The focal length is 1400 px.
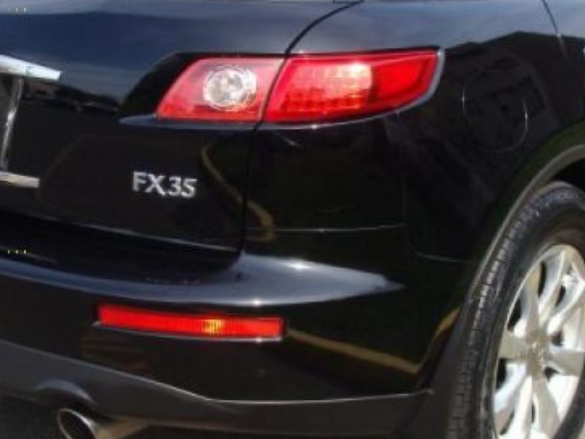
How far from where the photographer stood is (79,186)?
10.2ft

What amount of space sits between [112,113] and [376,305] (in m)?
0.72

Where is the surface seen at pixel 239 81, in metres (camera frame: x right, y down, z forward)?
(-0.11, -0.30, 3.00)

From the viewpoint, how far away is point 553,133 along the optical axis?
3.46m

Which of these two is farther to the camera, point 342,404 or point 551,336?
point 551,336

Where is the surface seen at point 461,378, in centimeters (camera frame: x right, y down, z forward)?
(40, 37, 328)

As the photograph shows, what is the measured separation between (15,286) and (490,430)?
1191 mm

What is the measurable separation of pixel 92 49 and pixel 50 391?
76 cm

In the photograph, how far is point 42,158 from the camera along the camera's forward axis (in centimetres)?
316

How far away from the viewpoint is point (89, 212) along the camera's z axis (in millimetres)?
3122

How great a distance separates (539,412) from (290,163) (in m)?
1.15

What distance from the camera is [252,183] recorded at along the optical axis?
3.00 meters

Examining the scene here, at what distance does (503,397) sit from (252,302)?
897 millimetres

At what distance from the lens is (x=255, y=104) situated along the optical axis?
9.82 ft

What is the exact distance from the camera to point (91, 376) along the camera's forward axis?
3.09 metres

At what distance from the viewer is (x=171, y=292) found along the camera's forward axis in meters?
3.00

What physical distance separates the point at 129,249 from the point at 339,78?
596 millimetres

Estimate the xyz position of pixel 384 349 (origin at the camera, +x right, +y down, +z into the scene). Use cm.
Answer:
(21, 29, 313)

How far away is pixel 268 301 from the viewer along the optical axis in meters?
2.99

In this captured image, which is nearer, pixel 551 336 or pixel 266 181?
pixel 266 181
